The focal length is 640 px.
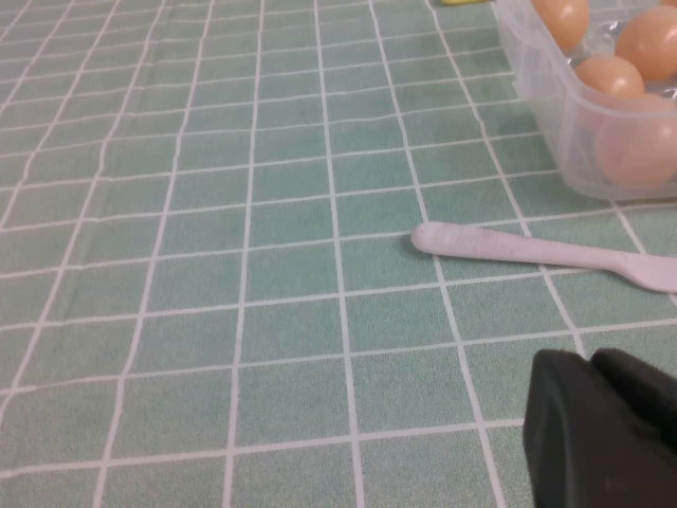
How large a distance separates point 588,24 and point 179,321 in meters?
0.335

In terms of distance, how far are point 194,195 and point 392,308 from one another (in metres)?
0.150

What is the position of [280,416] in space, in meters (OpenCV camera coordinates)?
(-0.024, 0.062, 0.256)

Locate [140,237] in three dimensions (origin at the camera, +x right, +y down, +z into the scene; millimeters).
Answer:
(-109, -12, 350)

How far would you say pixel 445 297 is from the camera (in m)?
0.292

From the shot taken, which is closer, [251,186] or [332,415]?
[332,415]

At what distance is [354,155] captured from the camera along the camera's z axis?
38.5 cm

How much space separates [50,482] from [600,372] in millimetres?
217

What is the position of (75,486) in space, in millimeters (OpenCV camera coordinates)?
(-99, 85, 243)

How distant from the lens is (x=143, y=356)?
0.943 ft

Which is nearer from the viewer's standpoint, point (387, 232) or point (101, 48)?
point (387, 232)

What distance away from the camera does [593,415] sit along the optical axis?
88 mm

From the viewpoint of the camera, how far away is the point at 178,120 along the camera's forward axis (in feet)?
1.451

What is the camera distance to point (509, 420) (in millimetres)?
243

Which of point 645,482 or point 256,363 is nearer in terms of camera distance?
point 645,482

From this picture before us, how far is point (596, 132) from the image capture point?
29.8 cm

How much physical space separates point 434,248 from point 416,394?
0.083 m

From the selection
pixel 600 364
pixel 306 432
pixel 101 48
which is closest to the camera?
pixel 600 364

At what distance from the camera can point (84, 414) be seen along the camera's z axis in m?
0.268

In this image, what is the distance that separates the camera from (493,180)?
349 millimetres

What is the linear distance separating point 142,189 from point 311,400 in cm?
19.1

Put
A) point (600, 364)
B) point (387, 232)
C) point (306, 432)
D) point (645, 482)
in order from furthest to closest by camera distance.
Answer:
1. point (387, 232)
2. point (306, 432)
3. point (600, 364)
4. point (645, 482)

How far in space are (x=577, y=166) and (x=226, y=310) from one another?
7.37 inches
